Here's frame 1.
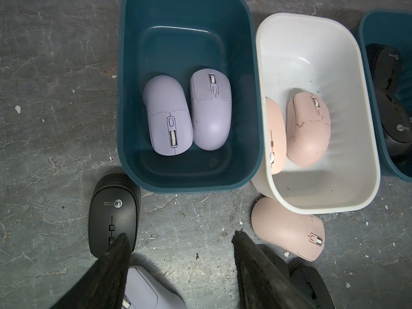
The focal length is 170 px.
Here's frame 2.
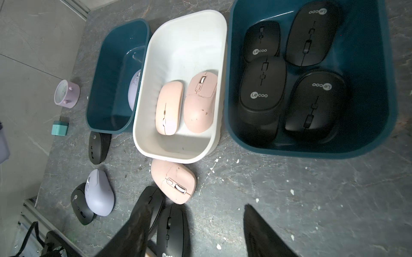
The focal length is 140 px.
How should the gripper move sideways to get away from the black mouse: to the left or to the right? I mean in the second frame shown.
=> left
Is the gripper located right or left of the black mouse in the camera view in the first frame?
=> right
